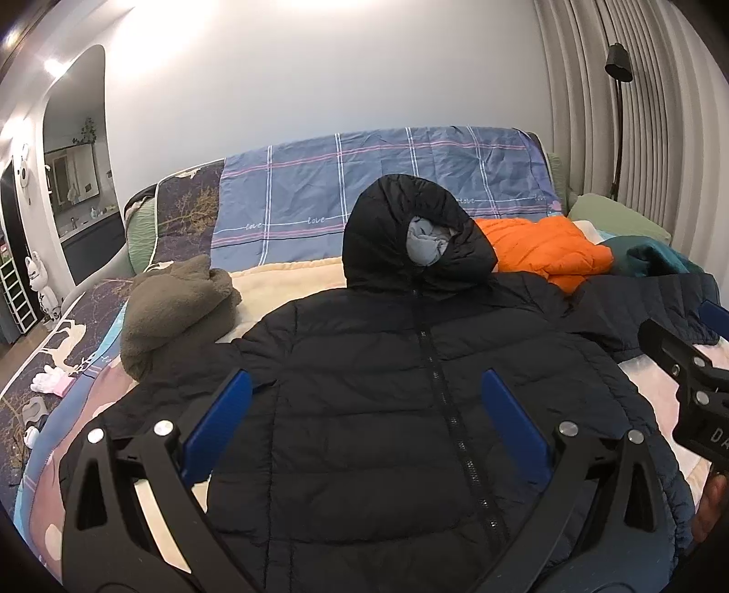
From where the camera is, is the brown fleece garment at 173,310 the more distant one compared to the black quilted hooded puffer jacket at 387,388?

Yes.

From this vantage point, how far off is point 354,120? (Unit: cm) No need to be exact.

Approximately 115 cm.

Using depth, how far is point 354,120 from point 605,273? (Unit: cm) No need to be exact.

Approximately 119 cm.

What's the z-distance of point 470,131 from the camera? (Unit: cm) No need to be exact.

Approximately 106 cm.

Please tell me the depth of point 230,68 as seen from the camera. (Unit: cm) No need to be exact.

Approximately 97 cm.

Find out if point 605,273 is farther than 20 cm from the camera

Yes.

